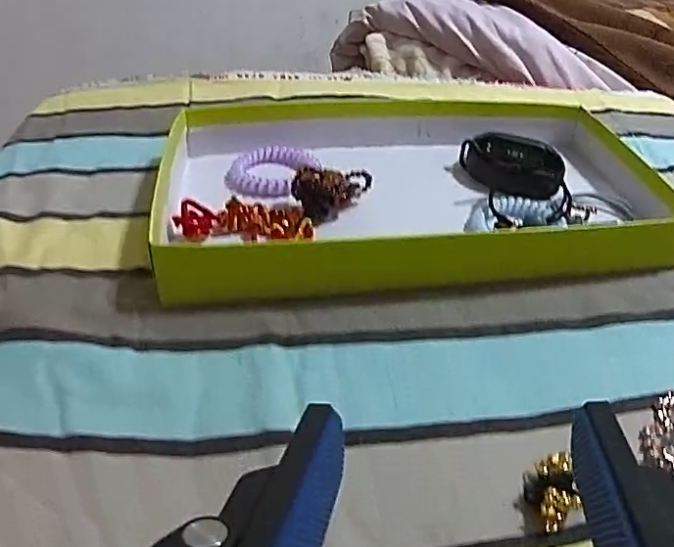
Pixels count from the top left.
- Camera distance of pixel <332, 356> in inches?
= 10
- Along the viewing direction, how far away is pixel <95, 434> in inches?
= 8
- What's the distance to pixel <25, 456> from the camera position in inches?
= 8
- For this image, determine the depth of pixel <397, 63>. Give it in inches.
= 30
- i need the depth for pixel <553, 261>
Give it in inches.
= 11
- I want to know how far pixel <260, 209> is from the camera. Give it in inches.
= 13
- How far off is pixel <36, 456> from whoever took this picture in inches?
= 8
